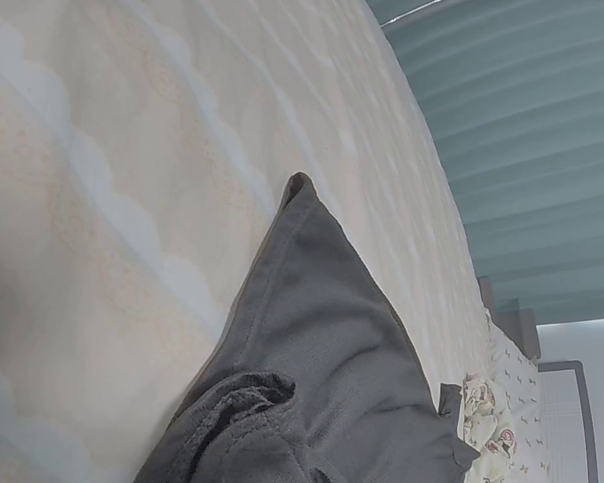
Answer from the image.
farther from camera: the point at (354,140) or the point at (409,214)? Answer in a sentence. Between the point at (354,140) and the point at (409,214), the greater distance from the camera belongs to the point at (409,214).
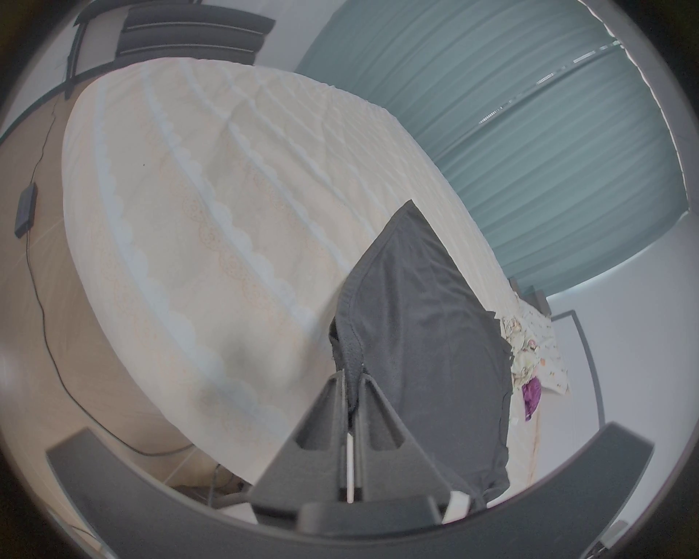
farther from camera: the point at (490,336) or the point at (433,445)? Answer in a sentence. Between the point at (490,336) and the point at (433,445), the greater distance from the camera belongs to the point at (490,336).
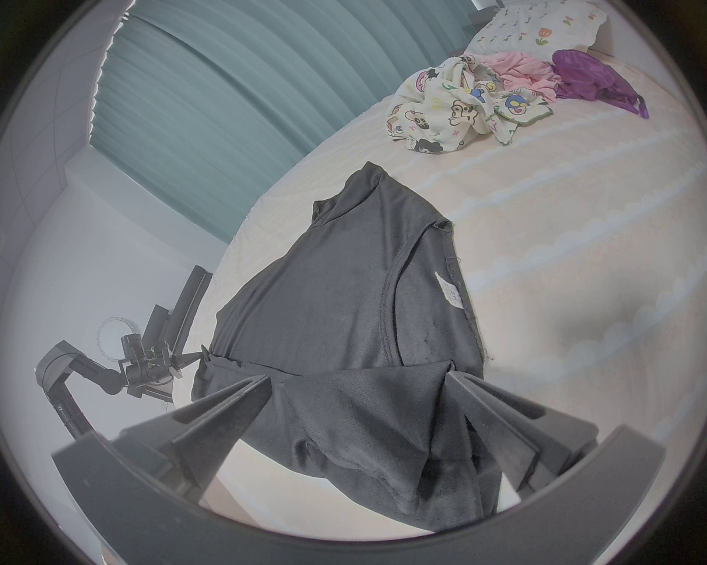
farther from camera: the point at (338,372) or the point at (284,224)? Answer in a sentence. Between the point at (338,372) and the point at (284,224), the greater distance from the camera belongs to the point at (284,224).
